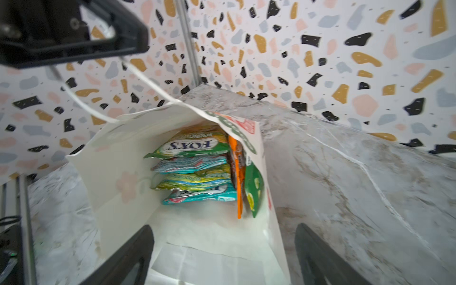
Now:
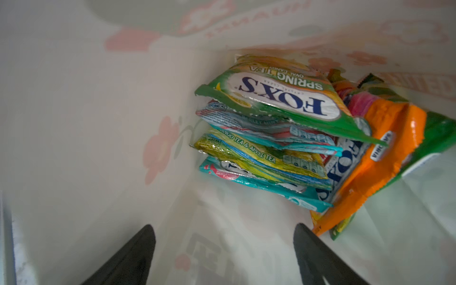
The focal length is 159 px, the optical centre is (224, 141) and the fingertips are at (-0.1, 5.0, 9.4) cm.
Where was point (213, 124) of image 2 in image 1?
[160, 171]
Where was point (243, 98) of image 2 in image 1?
[170, 152]
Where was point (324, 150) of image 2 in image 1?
[218, 163]
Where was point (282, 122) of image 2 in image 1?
[197, 158]
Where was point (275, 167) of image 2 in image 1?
[201, 182]
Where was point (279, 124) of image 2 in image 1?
[197, 159]
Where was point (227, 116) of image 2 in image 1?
[167, 165]
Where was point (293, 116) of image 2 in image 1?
[195, 152]
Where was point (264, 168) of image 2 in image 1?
[196, 185]
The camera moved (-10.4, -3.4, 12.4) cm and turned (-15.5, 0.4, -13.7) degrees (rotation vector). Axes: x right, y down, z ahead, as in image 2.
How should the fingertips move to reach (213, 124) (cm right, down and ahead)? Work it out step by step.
In image 1: (160, 171)
Lens distortion: small
With the camera's turn undone = (160, 171) rotated by (15.5, -0.4, 13.7) degrees = (159, 112)
Disparity in x = 159 - 213 = -54 px
Pixels from centre = 159 - 224 = -65 px
Depth = (focal length * move right - pixels from centre * move ahead) / disparity = (159 * (-10.4) - (-65) * 12.4) / (-54) = (-1653.6 - (-806)) / (-54) = -847.6 / (-54) = 15.7 cm
Right of the camera = (x - centre x) * depth / focal length = (213 - 224) * 15.7 / 159 = -1.1 cm
Down from the camera = (y - centre y) * depth / focal length = (124 - 141) * 15.7 / 159 = -1.7 cm
From the fingertips = (right, down, depth) - fingertips = (-1.1, -1.7, 15.7) - (-0.1, 5.0, 9.4) = (-1.0, -6.7, 6.3) cm
Between the fingers? no
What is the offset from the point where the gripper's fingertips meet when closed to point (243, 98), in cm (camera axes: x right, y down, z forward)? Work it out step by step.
In image 1: (170, 152)
Lens distortion: small
With the camera's turn undone = (170, 152) rotated by (15.5, -0.4, 13.7) degrees = (171, 95)
Disparity in x = 171 - 243 = -72 px
Pixels from centre = 171 - 224 = -53 px
Depth = (focal length * move right - pixels from centre * move ahead) / disparity = (159 * (-10.4) - (-53) * 12.4) / (-72) = (-1653.6 - (-657.2)) / (-72) = -996.4 / (-72) = 13.8 cm
Right of the camera ≈ 1.6 cm
Down from the camera ≈ -3.5 cm
From the fingertips = (right, down, depth) - fingertips = (1.6, -3.5, 13.8) - (-0.1, 5.0, 9.4) = (1.7, -8.5, 4.4) cm
Between the fingers? no
